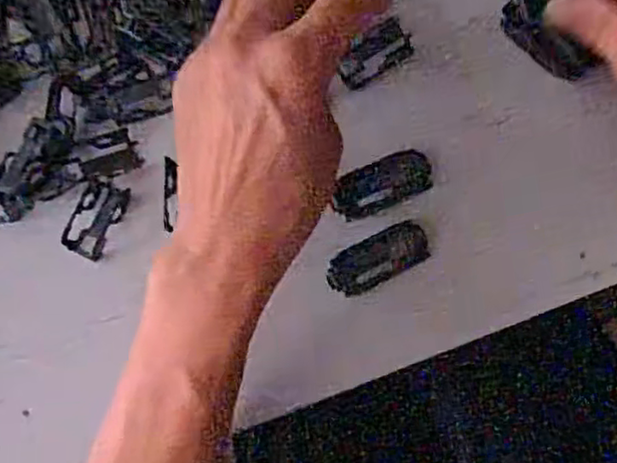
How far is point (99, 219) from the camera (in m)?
0.339
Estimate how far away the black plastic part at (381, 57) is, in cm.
33.3
